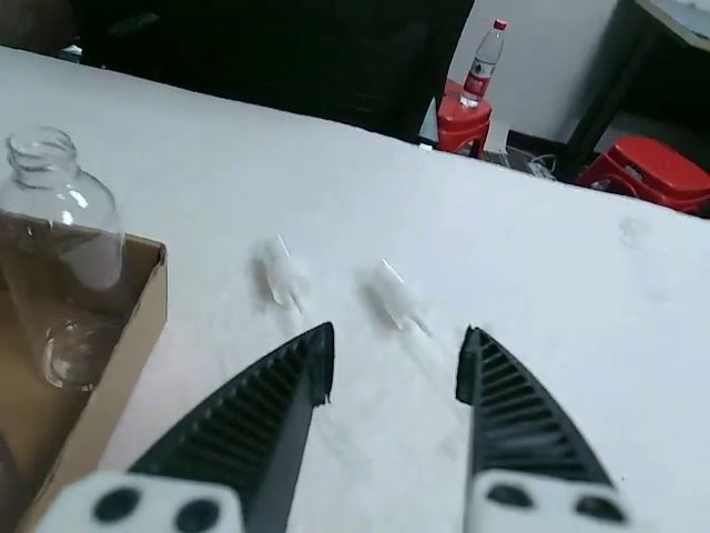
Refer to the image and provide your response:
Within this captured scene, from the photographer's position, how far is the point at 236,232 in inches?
12.67

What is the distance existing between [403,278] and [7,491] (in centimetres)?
22.7

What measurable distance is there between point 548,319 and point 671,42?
1685 millimetres

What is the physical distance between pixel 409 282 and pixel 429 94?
34.6cm

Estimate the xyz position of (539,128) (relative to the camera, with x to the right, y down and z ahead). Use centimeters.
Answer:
(67.6, -53.9, 195.0)

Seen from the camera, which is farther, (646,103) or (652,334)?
(646,103)

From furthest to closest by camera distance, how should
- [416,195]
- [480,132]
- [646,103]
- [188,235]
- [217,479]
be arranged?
[646,103] → [480,132] → [416,195] → [188,235] → [217,479]

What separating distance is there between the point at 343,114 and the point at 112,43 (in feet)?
0.87

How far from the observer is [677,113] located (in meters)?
1.73

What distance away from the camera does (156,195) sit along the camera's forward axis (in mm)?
329

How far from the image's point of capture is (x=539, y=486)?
0.250ft

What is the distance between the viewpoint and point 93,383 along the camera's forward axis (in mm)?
224

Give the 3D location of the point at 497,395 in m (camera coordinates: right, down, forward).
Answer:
(0.028, 0.027, 0.105)

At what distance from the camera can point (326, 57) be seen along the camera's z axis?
1.778ft

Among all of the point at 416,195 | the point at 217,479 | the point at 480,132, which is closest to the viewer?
the point at 217,479

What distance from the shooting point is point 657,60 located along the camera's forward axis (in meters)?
1.62

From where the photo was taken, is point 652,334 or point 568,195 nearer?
point 652,334

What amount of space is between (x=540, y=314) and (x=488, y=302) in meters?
0.04

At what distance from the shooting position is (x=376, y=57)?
547 millimetres

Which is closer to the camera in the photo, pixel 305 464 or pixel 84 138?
pixel 305 464

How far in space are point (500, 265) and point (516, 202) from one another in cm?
9.1

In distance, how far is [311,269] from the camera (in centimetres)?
31.4

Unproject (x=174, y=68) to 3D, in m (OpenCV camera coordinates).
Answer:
(-0.213, -0.221, 0.560)
